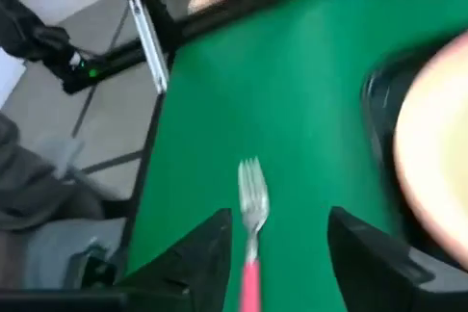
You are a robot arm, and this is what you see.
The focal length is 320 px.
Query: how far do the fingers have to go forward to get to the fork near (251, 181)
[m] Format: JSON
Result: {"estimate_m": 0.215}
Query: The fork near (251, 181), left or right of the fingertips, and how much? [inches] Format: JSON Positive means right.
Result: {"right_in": -0.7}
